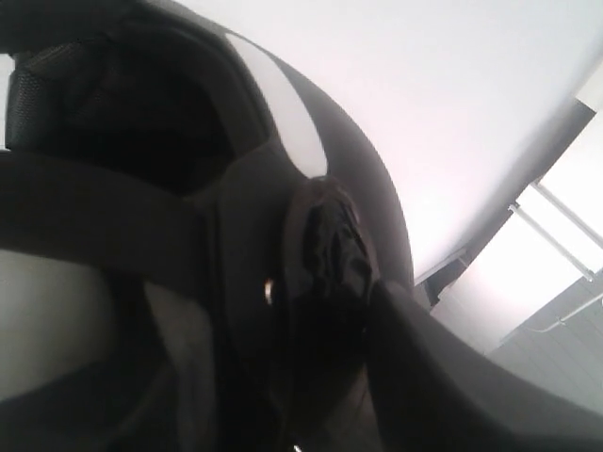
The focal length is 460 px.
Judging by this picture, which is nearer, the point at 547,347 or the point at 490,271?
the point at 490,271

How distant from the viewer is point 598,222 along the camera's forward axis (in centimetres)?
242.2

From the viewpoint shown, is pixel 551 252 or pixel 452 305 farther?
pixel 452 305

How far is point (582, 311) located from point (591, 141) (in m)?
1.860

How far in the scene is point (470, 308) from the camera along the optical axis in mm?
3381

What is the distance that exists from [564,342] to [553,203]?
1.915 meters

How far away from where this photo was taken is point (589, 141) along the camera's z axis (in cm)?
229.6

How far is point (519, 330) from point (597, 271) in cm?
95.5

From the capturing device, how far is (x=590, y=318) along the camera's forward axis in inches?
141.46

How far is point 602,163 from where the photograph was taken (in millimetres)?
2290

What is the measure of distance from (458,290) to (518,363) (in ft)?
4.902

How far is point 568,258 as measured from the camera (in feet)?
8.505

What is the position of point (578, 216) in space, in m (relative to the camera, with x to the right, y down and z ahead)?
(1.482, 0.062, 2.489)

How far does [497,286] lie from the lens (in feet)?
10.134

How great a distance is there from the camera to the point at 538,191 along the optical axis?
2594mm

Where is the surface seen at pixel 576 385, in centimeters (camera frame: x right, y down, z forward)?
(232.1, 152.4, 393.5)
